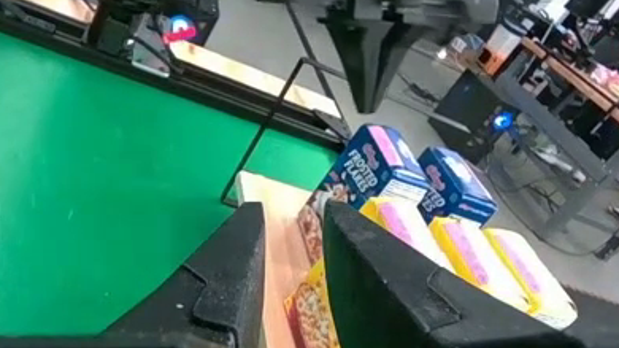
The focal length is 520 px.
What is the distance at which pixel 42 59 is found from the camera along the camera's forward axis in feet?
1.911

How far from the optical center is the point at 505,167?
12.662ft

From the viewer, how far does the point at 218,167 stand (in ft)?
1.955

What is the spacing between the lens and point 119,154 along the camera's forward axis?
519 millimetres

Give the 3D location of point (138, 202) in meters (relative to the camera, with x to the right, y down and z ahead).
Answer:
(-0.164, 0.027, 0.479)

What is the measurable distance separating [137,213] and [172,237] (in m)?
0.040

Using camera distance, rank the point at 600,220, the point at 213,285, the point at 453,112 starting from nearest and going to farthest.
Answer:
the point at 213,285 < the point at 600,220 < the point at 453,112

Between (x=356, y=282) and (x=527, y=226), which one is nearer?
(x=356, y=282)

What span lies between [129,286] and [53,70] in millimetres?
320

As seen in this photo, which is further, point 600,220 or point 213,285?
point 600,220

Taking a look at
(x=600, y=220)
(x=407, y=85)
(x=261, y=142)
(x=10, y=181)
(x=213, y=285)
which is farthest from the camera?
(x=407, y=85)

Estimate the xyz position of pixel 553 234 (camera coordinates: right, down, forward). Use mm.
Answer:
(1496, 367, 3365)

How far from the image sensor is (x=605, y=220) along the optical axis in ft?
11.800

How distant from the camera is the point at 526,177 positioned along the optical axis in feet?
12.588

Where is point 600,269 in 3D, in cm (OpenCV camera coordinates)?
(173.1, 56.4, 328.9)

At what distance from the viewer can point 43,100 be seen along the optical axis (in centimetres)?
52.3

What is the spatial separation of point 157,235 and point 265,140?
0.898 feet

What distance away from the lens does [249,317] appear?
0.072 metres

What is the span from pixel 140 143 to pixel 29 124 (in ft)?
0.383

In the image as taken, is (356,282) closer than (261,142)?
Yes

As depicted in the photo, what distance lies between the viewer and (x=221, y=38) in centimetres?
315.9

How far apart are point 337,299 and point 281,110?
692 mm

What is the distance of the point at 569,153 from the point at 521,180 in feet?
1.608
